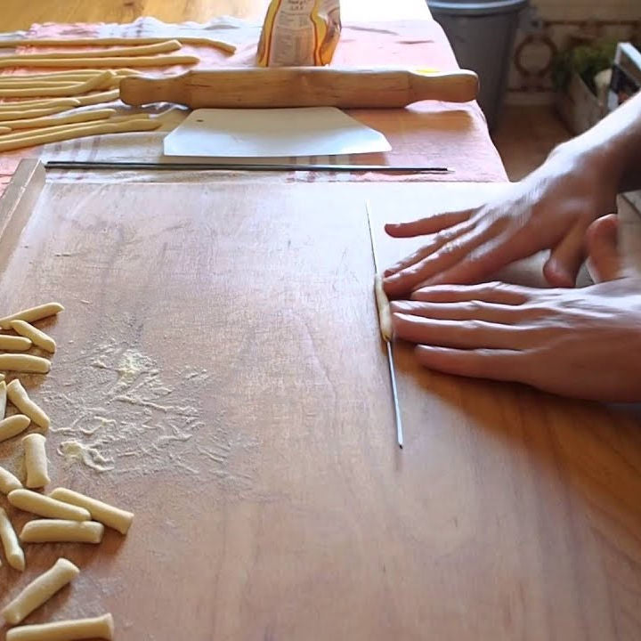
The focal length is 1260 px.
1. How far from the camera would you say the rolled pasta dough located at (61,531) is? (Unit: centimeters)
I'd say 84.6cm.
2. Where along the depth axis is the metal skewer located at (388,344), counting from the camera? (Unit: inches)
The depth is 39.3in.
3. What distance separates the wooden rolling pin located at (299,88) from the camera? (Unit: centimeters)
About 139.4cm from the camera.
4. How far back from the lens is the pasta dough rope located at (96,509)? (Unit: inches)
About 33.8in from the camera.
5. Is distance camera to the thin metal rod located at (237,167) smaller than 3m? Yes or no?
yes
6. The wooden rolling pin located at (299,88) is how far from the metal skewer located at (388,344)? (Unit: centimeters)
Roughly 48.8cm.
